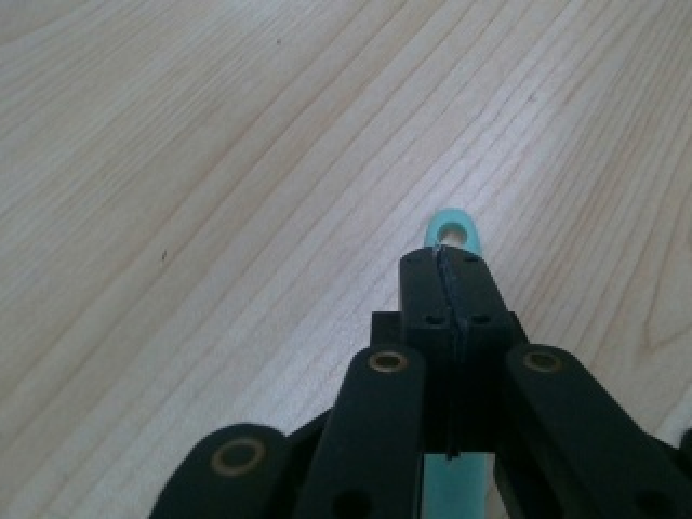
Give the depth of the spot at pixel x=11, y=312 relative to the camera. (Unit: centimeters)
14.4 cm
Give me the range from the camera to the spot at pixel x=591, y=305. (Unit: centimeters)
11.9 cm
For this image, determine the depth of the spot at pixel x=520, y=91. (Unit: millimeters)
141 mm
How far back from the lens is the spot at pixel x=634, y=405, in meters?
0.110 m
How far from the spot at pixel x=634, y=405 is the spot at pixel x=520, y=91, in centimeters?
9.5 cm
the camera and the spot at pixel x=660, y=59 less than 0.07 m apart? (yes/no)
No
